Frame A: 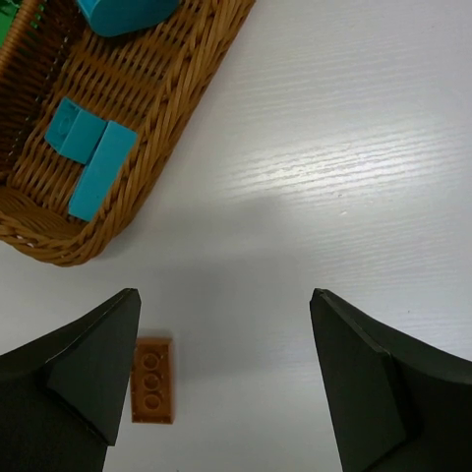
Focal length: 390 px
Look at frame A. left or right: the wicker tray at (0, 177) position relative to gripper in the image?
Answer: left
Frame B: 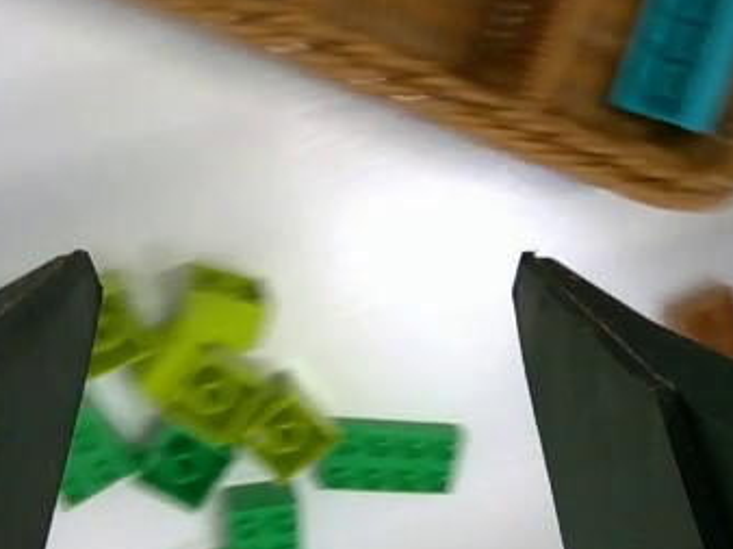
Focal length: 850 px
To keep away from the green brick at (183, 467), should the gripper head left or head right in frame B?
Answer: right
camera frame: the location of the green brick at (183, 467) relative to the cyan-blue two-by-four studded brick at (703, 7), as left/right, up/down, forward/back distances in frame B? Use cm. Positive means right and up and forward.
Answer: (-20.6, -18.6, 2.2)
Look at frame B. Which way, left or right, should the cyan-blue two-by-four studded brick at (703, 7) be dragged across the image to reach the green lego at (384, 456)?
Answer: left
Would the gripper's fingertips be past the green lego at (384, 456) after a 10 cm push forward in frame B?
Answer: yes
